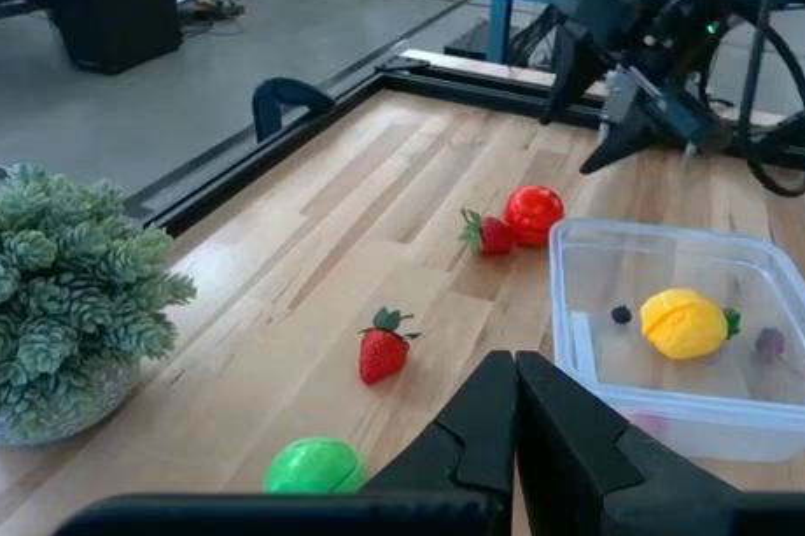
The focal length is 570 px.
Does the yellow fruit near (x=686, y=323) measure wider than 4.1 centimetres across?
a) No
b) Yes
b)

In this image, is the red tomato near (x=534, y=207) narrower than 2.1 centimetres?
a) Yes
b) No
b)

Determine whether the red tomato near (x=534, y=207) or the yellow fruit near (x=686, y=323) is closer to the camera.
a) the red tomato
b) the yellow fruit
b)

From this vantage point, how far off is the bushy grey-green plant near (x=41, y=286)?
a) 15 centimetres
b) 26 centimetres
b)

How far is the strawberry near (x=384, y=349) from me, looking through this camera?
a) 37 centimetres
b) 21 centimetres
a)

